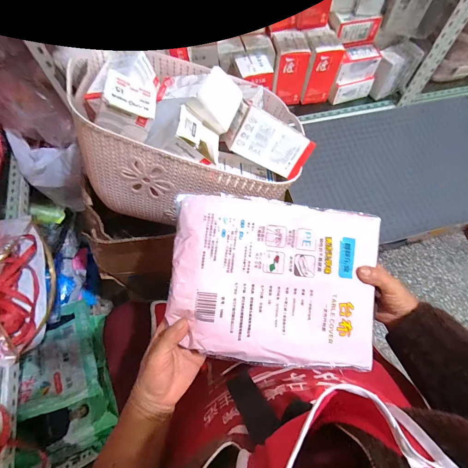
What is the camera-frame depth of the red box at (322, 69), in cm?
79.3
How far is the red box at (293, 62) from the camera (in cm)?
77.7
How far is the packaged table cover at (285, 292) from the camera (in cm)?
35.7
